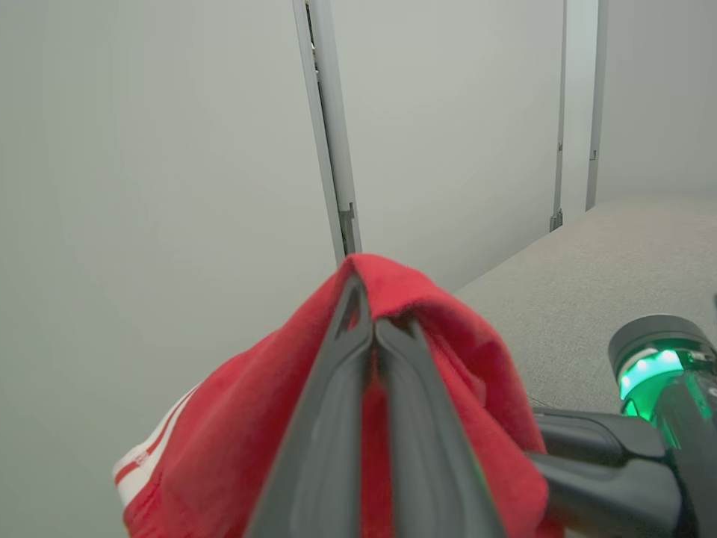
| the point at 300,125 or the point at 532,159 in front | The point at 300,125 |
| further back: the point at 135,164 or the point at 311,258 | The point at 311,258 |
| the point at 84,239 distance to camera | 19 inches |
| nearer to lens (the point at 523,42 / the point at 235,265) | The point at 235,265 |
